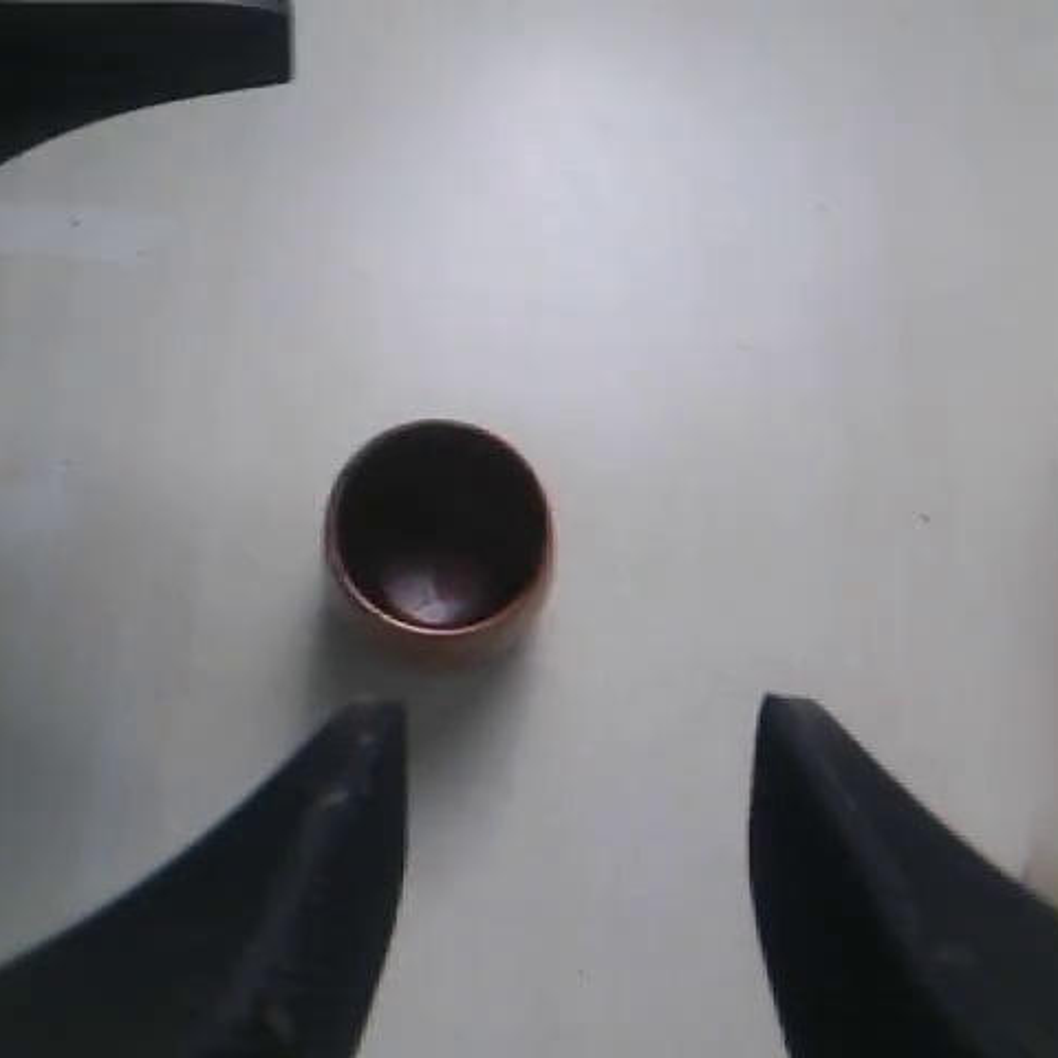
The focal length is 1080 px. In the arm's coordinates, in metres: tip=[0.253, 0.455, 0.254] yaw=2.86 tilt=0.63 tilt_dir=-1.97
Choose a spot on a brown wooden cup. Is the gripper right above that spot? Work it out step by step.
Brown wooden cup: pixel (441, 534)
Spot straight below the gripper: (504, 775)
Error right in the picture ≈ -0.026 m
Error up in the picture ≈ 0.081 m
Picture right, in the arm's axes = (cos(yaw), sin(yaw)) = (cos(2.86), sin(2.86)) = (-0.961, 0.278)
Picture up, in the arm's axes = (-sin(yaw), cos(yaw)) = (-0.278, -0.961)
Move = error right × picture right + error up × picture up = -0.026 × (-0.961, 0.278) + 0.081 × (-0.278, -0.961) = (0.002, -0.085) m
Goal = tip + move = (0.253, 0.455) + (0.002, -0.085) = (0.255, 0.370) m
Length of the move = √(0.002² + (-0.085)²) = 0.085 m
Lined up (within 0.02 m)? 0.085 ≥ 0.02, so no
